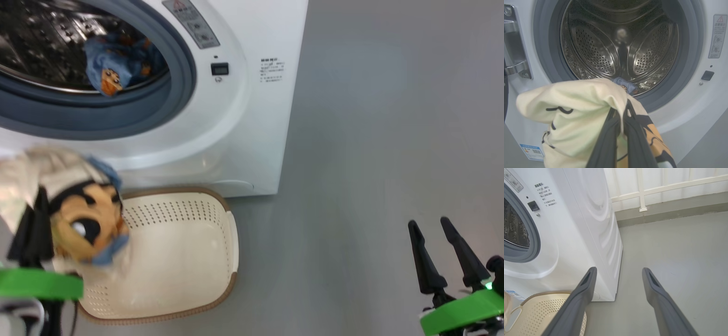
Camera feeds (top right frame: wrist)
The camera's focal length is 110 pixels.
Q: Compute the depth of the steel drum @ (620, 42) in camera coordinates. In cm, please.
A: The image puts the steel drum @ (620, 42) at a depth of 48.5 cm.
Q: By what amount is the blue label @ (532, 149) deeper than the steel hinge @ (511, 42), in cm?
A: The front-to-back separation from the steel hinge @ (511, 42) back to the blue label @ (532, 149) is 18.6 cm.
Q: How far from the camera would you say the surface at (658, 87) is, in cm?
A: From the lens, the surface at (658, 87) is about 30.9 cm away.
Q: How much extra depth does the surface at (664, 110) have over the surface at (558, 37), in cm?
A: The range offset of the surface at (664, 110) beyond the surface at (558, 37) is 4.6 cm.
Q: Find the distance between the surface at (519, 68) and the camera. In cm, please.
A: The surface at (519, 68) has a depth from the camera of 23.3 cm.
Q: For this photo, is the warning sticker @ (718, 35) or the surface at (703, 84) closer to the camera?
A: Weighing the warning sticker @ (718, 35) against the surface at (703, 84) for camera distance, the nearer is the warning sticker @ (718, 35).
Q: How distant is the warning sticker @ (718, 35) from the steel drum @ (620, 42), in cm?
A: The direct distance between the steel drum @ (620, 42) and the warning sticker @ (718, 35) works out to 35.1 cm.
